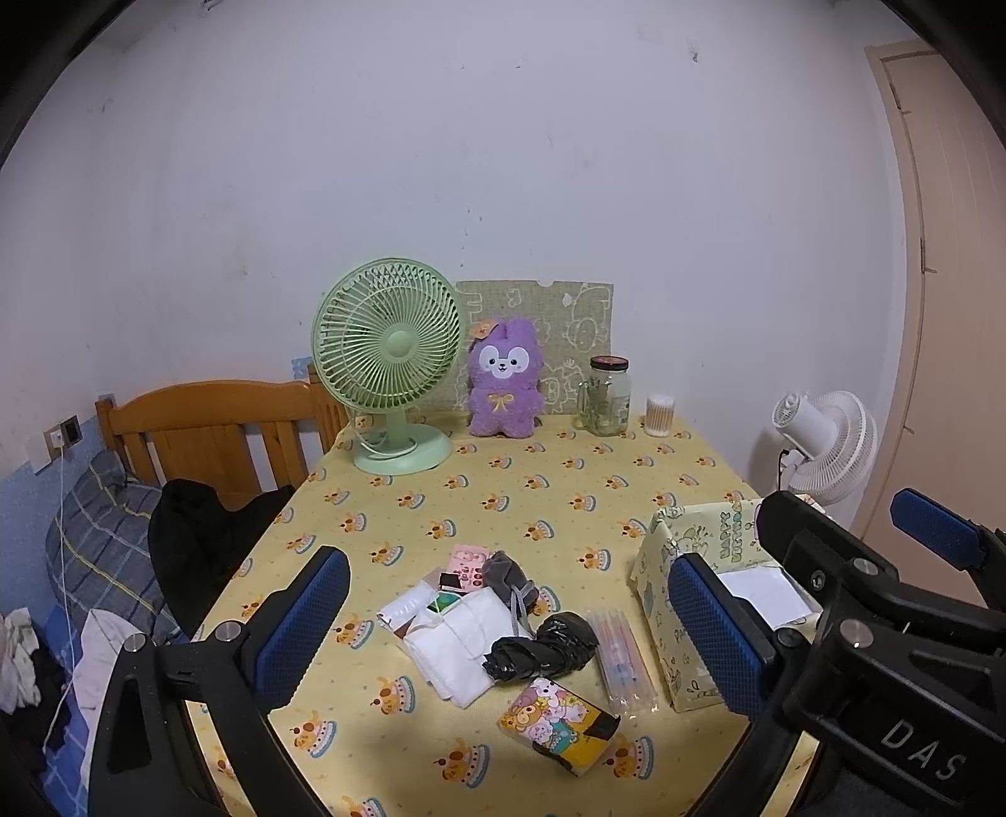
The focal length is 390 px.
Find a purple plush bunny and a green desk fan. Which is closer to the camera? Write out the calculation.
Purple plush bunny: pixel (505, 381), depth ~ 69.1 cm
Green desk fan: pixel (387, 359), depth ~ 47.9 cm
Comparison: 47.9 < 69.1
Closer to the camera: green desk fan
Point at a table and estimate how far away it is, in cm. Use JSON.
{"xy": [566, 497], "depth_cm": 53.0}
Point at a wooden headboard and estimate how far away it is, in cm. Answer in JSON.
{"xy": [214, 428], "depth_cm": 76.9}
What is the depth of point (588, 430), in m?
0.745
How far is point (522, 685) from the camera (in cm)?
26.8
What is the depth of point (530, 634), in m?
0.304
